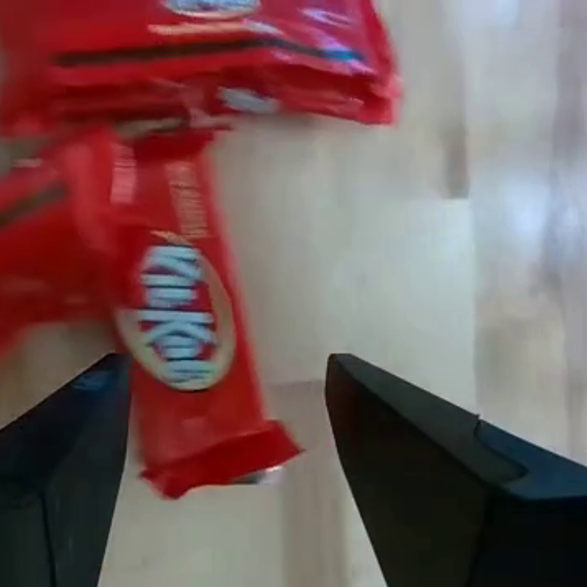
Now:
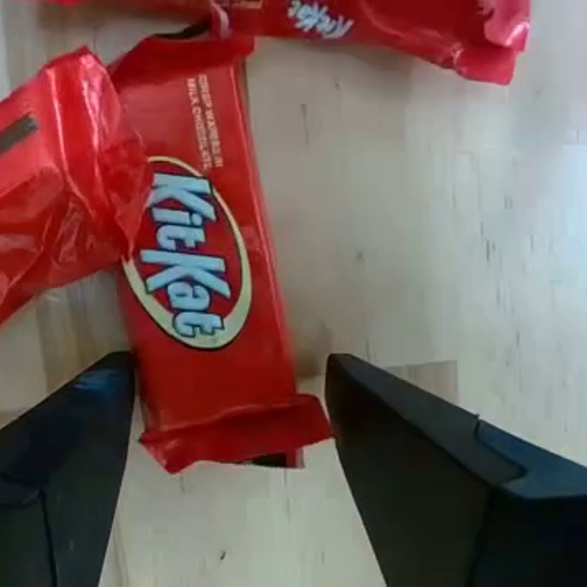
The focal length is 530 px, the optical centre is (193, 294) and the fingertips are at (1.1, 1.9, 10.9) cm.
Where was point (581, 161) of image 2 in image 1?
[427, 215]
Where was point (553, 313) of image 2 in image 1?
[408, 337]
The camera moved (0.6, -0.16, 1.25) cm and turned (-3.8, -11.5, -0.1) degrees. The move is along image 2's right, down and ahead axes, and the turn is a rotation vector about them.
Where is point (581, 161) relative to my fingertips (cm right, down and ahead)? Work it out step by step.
Same point in image 1: (427, 215)
Lens distortion: small, but there's too little parallax to triangulate reliably
Depth: about 9.9 cm
Right of the camera = (x - centre x) * depth / focal length = (581 - 193) * 9.9 / 530 = 7.2 cm
Down from the camera = (y - centre y) * depth / focal length = (161 - 294) * 9.9 / 530 = -2.5 cm
From the fingertips = (right, down, depth) - fingertips = (7.2, -2.5, 9.9) - (1.1, 1.9, 10.9) = (6.1, -4.4, -1.0) cm
Is that point where the fingertips would close? no
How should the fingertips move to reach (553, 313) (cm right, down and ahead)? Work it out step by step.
Same point in image 1: (408, 337)
Lens distortion: small
Without the rotation = (408, 337) rotated by (3.8, 11.5, 0.1) degrees = (544, 305)
Disparity in x = 544 - 553 = -9 px, too small to triangulate
Depth: about 10.3 cm
Right of the camera = (x - centre x) * depth / focal length = (553 - 193) * 10.3 / 530 = 7.0 cm
Down from the camera = (y - centre y) * depth / focal length = (313 - 294) * 10.3 / 530 = 0.4 cm
From the fingertips = (right, down, depth) - fingertips = (7.0, 0.4, 10.3) - (1.1, 1.9, 10.9) = (5.9, -1.5, -0.6) cm
Is that point where the fingertips would close? no
